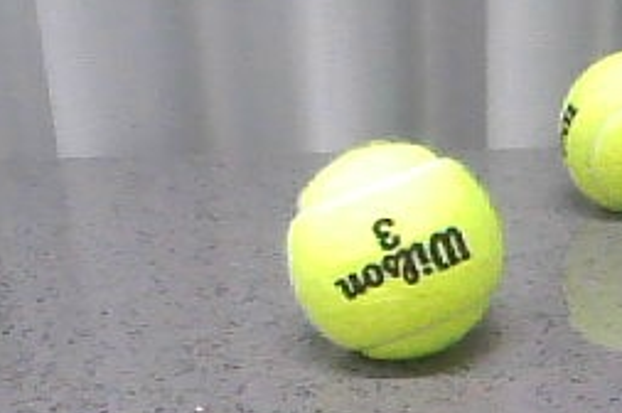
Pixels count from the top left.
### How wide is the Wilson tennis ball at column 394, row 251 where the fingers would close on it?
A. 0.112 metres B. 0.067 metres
B

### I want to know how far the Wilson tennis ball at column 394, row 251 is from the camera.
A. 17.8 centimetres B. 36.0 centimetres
B

